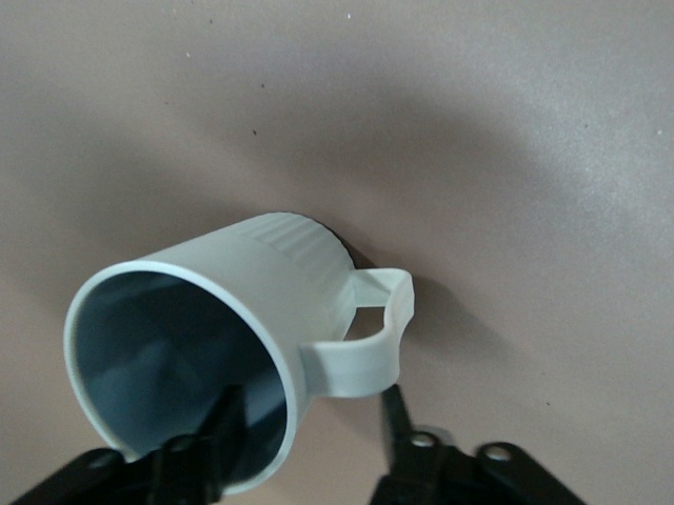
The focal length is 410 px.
> Between the cup at (264,284) and the spot at pixel (118,109), which is further from where the shot was taken?
spot at pixel (118,109)
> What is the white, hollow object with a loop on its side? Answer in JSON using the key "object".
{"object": "mug"}
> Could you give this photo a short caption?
White mug beside a black gripper
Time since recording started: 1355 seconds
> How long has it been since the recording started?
1355 seconds
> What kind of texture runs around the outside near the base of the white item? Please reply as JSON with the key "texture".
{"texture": "ridged"}
